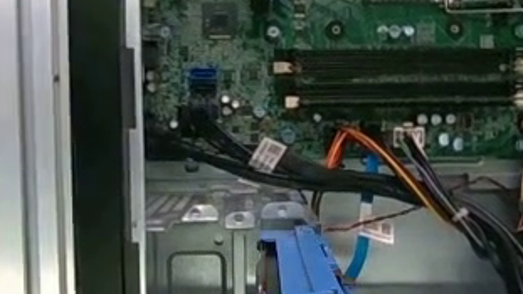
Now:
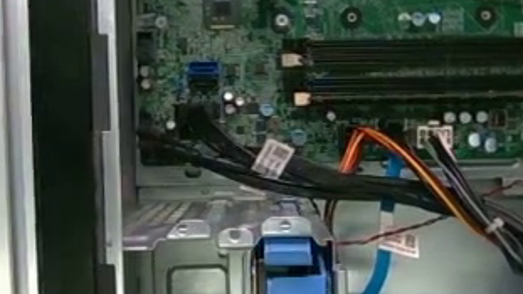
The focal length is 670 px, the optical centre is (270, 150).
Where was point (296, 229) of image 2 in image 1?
[292, 213]
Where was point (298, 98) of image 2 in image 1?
[288, 101]
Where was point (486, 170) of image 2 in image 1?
[455, 166]
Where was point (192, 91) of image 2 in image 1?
[193, 94]
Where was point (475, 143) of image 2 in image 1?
[444, 142]
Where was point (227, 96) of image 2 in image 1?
[224, 99]
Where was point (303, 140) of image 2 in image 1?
[292, 138]
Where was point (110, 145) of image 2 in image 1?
[135, 142]
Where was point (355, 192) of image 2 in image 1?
[339, 185]
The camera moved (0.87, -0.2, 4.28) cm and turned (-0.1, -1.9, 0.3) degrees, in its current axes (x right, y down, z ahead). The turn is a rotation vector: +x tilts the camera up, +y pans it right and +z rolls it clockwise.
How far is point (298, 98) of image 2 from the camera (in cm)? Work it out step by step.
Same point in image 1: (288, 101)
Lens distortion: small
Without the rotation = (288, 101) rotated by (0.1, 1.9, -0.3) degrees = (310, 100)
Shift in x = 310 − 298 = 12 px
Pixels from centre = 310 − 270 = 40 px
Depth = (focal length × move right − pixels from centre × move ahead) ÷ shift = (670 × 0.87 − 40 × 4.28) ÷ 12 = (582.9 − 171.2) ÷ 12 = 411.7 ÷ 12 = 34.3 cm
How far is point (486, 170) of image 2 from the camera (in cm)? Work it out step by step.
Same point in image 1: (455, 166)
Lens distortion: small
Without the rotation = (455, 166) rotated by (0.1, 1.9, -0.3) degrees = (479, 164)
Shift in x = 479 − 486 = -7 px, too small to triangulate
Depth ≈ 38.0 cm
